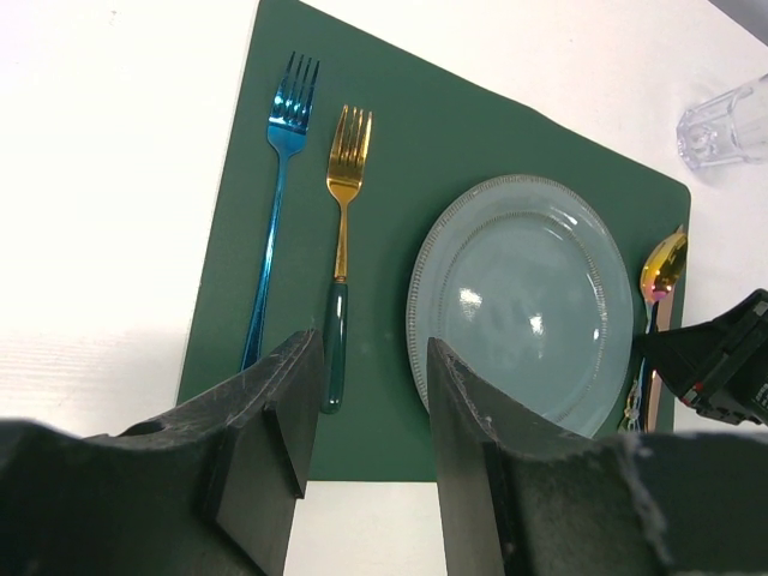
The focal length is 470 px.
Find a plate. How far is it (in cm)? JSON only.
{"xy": [521, 282], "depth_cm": 36.4}
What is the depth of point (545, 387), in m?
0.371
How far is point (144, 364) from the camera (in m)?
0.253
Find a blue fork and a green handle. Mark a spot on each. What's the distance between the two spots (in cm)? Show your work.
Blue fork: at (292, 108), depth ≈ 28.7 cm
Green handle: at (337, 299), depth ≈ 29.7 cm
Offset in the image plane ≈ 12.0 cm
Depth offset = 29.7 - 28.7 = 1.0 cm
Total distance = √(offset in the image plane² + depth offset²) = √(12.0² + 1.0²) = 12.0 cm
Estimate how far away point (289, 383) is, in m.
0.100
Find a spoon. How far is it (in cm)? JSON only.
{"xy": [663, 270], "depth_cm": 42.8}
